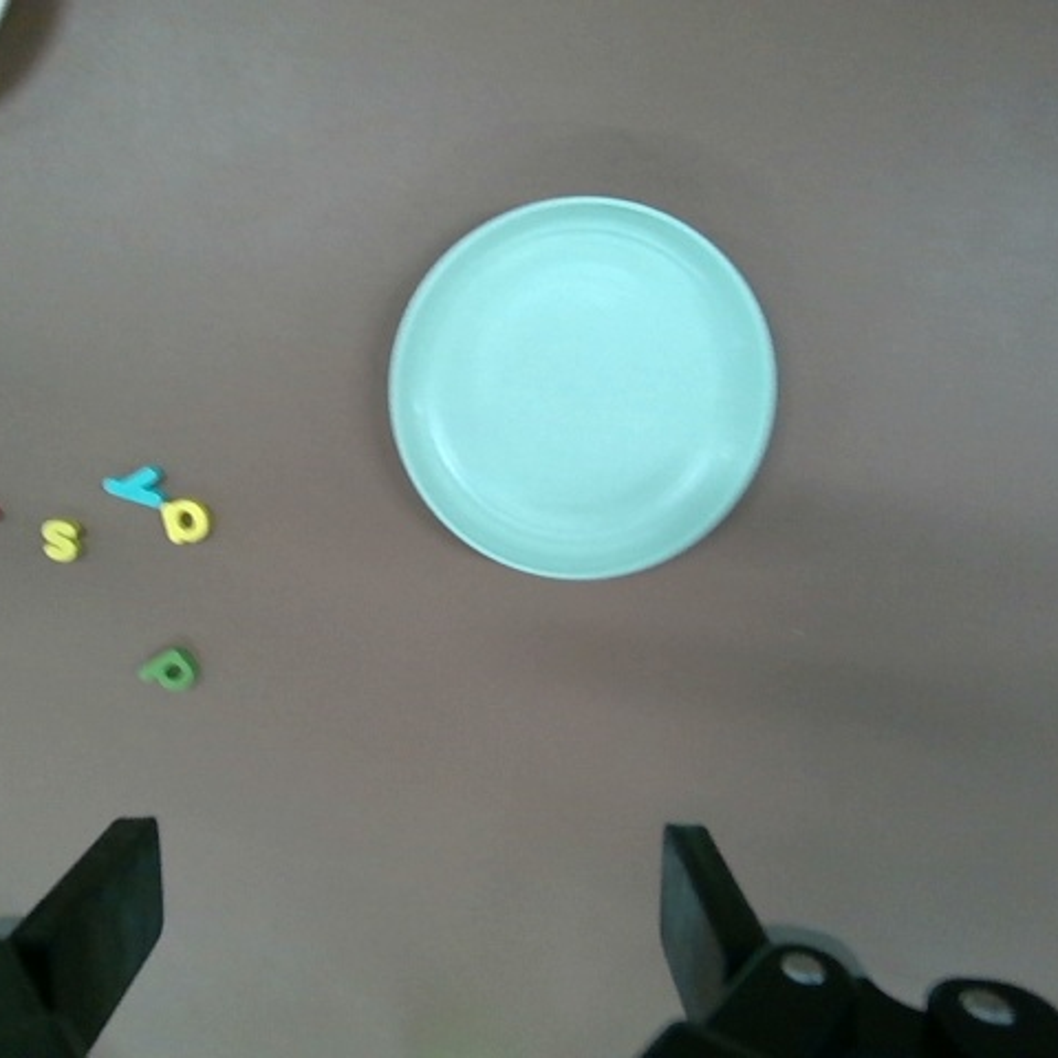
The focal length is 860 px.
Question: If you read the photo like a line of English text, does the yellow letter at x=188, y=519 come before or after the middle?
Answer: before

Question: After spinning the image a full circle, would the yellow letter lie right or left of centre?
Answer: left

